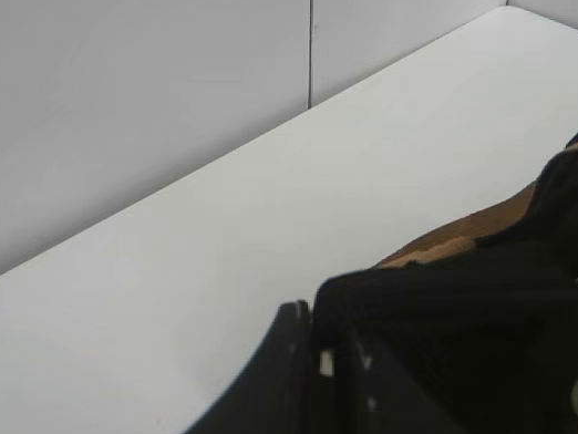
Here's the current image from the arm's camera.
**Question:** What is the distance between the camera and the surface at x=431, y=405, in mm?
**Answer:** Somewhere near 79 millimetres.

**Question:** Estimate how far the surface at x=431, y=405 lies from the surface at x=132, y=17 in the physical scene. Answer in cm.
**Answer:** I get 38.3 centimetres.

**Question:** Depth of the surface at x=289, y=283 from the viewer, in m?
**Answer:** It's roughly 0.429 metres from the lens.

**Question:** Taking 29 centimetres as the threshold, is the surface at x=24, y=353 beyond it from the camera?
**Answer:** Yes

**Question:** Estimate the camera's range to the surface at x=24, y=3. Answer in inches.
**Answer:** It's roughly 13.6 inches from the lens.

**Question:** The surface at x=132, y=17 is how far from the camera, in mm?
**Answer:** Roughly 395 millimetres from the viewpoint.

